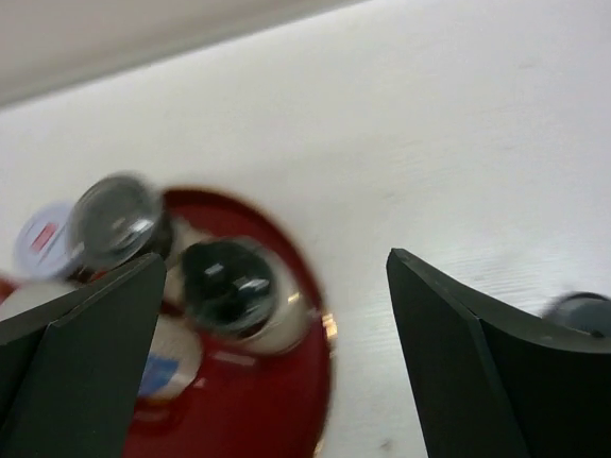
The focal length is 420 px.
Along the tool's pointing axis, how far past the tip is the grey-lidded jar at <120, 223>? Give it in mm. Leave out the unit.
Answer: 71
What is the distance that the fingertips are from the round red tray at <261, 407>? Give it in mm. Leave out the unit.
Answer: 209
Left or right of the claw is the grey-lidded jar at <120, 223>?
Answer: left
